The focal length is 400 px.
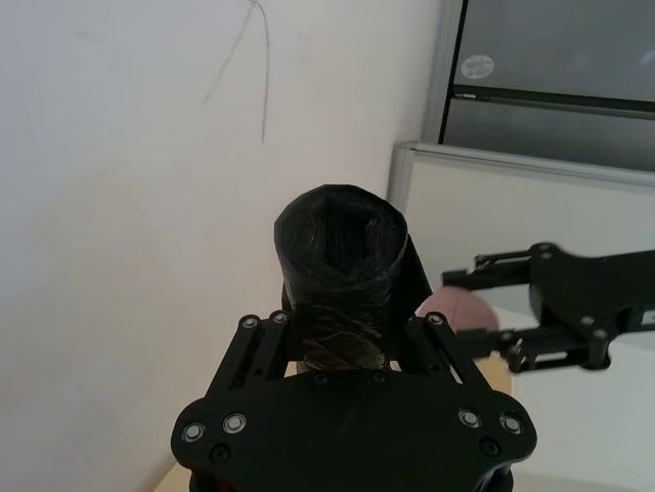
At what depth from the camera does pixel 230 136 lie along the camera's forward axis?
30.5cm

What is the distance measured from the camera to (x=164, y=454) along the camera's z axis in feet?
1.115

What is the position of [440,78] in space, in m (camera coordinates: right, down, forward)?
(0.244, -0.362, 0.857)

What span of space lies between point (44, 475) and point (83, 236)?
0.143 m

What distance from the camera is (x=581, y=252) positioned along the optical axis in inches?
28.07

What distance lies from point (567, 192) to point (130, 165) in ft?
2.267

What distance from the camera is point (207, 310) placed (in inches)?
13.45

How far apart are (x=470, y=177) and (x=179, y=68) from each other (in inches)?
23.31

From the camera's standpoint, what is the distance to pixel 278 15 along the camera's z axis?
12.43 inches

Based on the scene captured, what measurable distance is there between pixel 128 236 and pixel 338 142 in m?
0.315

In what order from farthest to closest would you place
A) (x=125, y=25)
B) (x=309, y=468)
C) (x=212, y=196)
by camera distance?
(x=212, y=196), (x=125, y=25), (x=309, y=468)

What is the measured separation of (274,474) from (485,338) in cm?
16.2

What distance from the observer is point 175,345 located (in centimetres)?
31.5

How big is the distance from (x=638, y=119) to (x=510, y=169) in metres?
0.330

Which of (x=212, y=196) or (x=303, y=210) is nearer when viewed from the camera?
(x=303, y=210)

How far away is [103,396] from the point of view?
260mm

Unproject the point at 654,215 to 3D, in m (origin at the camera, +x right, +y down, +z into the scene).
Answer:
(0.541, -0.052, 0.657)

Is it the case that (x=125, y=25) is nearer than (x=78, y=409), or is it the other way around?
(x=125, y=25)

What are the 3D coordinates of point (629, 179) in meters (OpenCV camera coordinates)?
(0.492, -0.110, 0.646)

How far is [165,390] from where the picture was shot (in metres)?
0.319

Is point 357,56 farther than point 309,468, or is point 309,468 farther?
point 357,56

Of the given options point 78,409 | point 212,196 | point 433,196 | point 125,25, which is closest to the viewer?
point 125,25

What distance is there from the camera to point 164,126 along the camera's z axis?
24.2 centimetres
